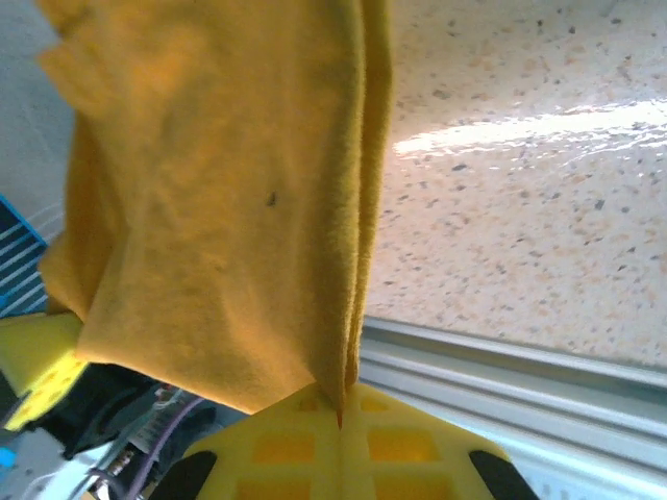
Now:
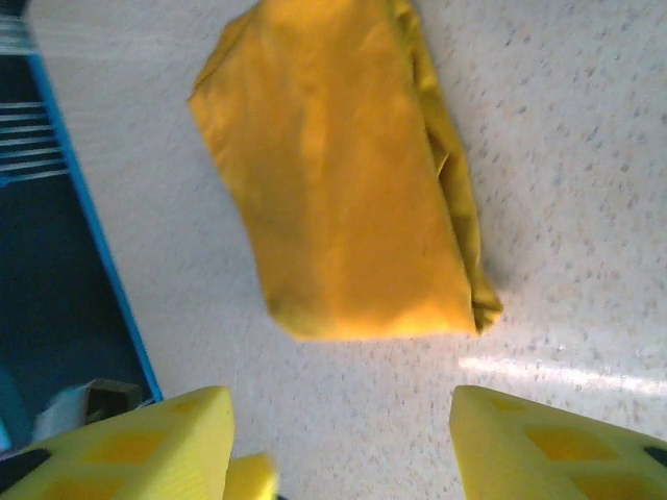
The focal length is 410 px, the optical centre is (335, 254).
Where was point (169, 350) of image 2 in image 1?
out of view
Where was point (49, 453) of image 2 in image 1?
on the gripper
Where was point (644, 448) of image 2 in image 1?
on the gripper
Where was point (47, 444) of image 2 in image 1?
on the gripper
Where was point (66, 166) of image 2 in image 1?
out of view
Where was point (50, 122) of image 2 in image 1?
out of view
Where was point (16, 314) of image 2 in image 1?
out of view
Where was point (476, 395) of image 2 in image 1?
on the gripper
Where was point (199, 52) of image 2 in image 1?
out of view
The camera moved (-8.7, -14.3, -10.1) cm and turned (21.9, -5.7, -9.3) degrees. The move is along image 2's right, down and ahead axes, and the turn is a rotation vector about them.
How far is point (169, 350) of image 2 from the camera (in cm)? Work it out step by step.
In image 1: out of view, so can't triangulate
Depth ≈ 60.2 cm
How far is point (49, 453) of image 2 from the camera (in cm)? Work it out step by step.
In image 1: it moves with the camera, so can't triangulate
Depth ≈ 6.3 cm
